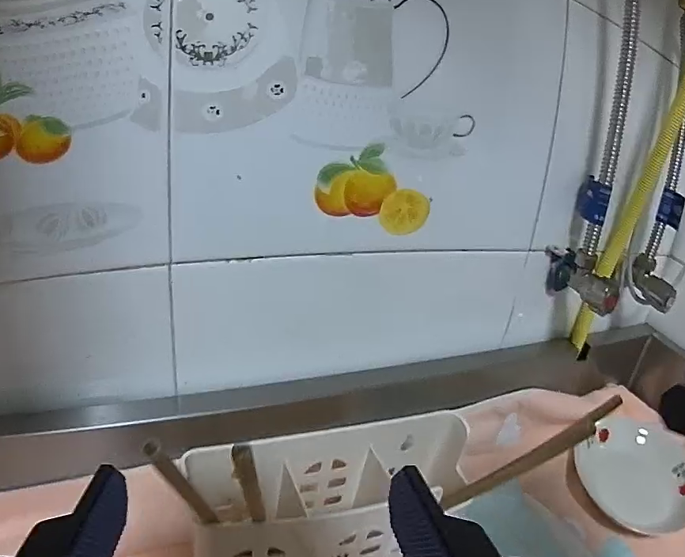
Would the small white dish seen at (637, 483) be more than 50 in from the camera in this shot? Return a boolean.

False

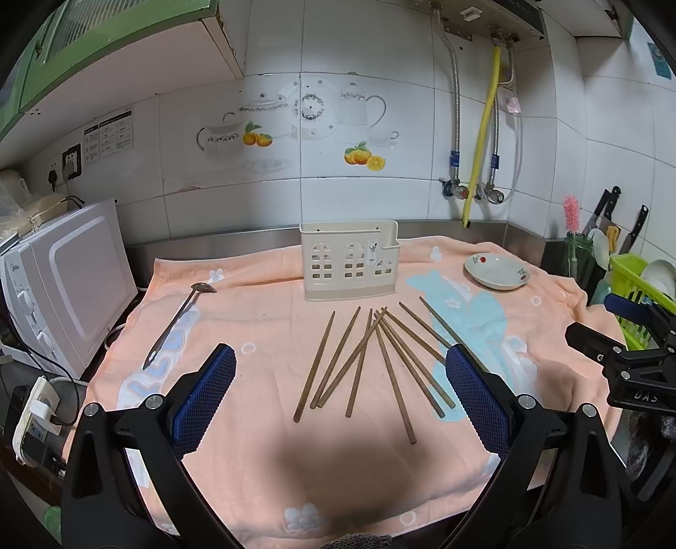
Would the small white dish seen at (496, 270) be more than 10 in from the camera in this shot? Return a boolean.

True

